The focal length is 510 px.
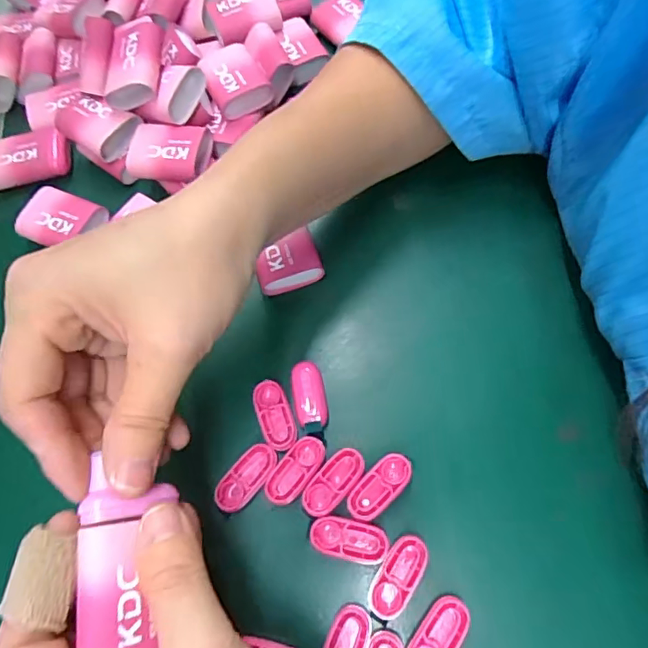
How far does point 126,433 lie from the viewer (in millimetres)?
171

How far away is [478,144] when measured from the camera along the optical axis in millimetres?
263

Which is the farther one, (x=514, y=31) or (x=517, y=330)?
(x=517, y=330)

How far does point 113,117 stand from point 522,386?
27.3cm

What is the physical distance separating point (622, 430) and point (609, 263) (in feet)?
0.253

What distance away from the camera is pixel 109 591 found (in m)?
0.159

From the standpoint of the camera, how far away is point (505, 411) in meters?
0.253

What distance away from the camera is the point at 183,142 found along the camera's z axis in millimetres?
288

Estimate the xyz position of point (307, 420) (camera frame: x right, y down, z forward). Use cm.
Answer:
(-0.8, 4.6, 24.5)

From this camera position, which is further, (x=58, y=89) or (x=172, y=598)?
(x=58, y=89)

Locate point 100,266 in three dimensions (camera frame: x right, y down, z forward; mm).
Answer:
(-72, -18, 165)

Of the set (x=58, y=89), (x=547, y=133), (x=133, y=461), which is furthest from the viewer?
(x=58, y=89)

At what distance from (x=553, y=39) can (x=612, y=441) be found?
17.6cm

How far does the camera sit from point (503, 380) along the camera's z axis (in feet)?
0.848

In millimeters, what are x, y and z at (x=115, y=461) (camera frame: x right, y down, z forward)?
(-69, 45, 169)

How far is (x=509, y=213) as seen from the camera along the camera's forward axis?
27.9cm

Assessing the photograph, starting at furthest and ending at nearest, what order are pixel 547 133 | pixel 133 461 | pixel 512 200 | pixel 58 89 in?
1. pixel 58 89
2. pixel 512 200
3. pixel 547 133
4. pixel 133 461

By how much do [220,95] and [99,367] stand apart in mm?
185

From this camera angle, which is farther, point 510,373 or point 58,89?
point 58,89

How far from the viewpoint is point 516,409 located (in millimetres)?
252

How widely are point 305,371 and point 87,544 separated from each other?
121 millimetres

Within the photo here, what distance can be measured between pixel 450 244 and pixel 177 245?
0.163 metres

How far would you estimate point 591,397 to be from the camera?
0.244 metres
